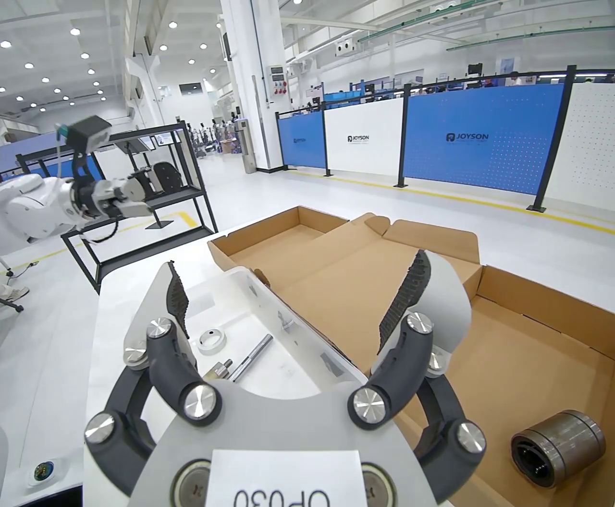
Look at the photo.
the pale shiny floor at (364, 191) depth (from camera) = 3.1 metres
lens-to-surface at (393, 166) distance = 3.1 metres
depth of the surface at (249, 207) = 3.2 metres
